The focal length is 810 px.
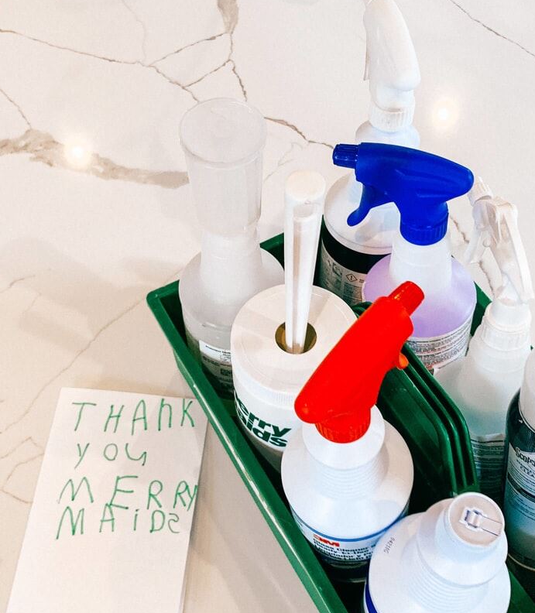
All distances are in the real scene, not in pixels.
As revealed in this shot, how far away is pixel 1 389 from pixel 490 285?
0.42m

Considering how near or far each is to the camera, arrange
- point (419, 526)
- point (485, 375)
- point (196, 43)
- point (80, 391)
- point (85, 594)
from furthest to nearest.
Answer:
point (196, 43) → point (80, 391) → point (85, 594) → point (485, 375) → point (419, 526)

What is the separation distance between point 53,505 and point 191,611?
132 millimetres

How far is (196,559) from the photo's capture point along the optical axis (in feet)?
1.88

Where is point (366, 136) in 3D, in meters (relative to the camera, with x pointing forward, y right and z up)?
(0.49, 0.06, 0.10)

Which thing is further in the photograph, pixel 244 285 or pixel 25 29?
pixel 25 29

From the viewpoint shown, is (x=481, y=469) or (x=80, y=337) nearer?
(x=481, y=469)

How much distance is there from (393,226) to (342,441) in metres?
0.18

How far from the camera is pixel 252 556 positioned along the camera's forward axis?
1.88ft

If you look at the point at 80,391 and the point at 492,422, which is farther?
the point at 80,391

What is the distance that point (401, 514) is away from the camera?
1.39 ft

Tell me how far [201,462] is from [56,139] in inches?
15.3

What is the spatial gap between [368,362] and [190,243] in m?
0.41

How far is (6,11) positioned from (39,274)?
372mm

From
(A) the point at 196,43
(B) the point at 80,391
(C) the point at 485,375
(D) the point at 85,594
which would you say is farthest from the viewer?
(A) the point at 196,43

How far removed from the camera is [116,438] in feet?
2.07

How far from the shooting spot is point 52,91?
86 centimetres

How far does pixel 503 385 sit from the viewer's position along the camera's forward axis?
0.46 metres

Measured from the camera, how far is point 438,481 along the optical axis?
0.46 meters

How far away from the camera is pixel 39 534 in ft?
1.92

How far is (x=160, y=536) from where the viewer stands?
1.90ft

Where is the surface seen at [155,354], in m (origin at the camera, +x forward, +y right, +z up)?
(0.68, -0.09, -0.04)

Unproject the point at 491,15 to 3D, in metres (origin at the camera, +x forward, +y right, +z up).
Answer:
(0.89, 0.25, 0.32)
